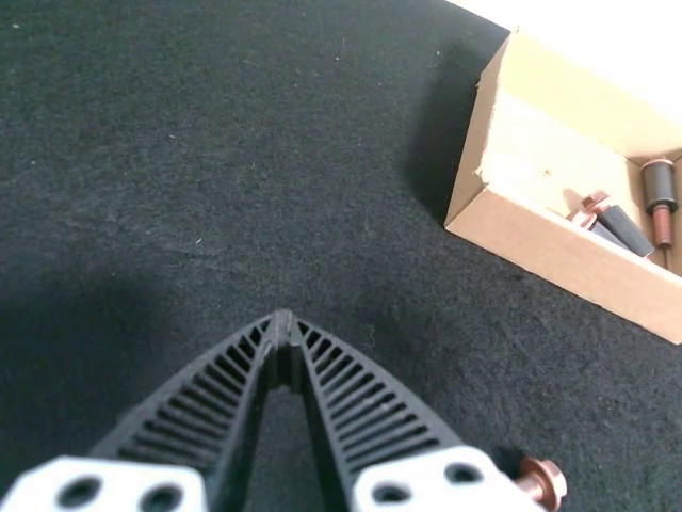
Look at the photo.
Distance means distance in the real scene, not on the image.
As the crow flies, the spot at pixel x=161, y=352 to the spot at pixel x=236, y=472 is 11 cm.
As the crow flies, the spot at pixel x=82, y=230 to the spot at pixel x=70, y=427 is 8 cm.
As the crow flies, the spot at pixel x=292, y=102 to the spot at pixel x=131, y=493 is 24 cm.
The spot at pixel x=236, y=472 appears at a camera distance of 9 cm.
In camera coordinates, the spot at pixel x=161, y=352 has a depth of 19 cm.
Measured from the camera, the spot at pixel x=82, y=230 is 21 cm away.
